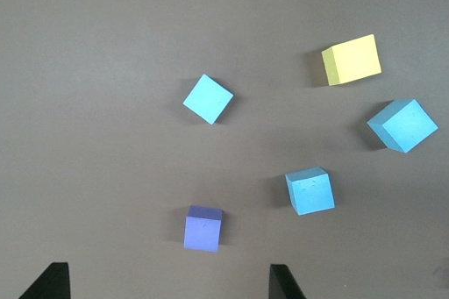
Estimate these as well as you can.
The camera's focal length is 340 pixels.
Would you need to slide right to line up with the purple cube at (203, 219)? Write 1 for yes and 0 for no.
1
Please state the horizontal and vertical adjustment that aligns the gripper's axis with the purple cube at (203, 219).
3.3 cm to the right, 8.6 cm down
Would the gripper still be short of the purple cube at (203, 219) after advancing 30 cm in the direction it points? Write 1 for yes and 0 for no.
1
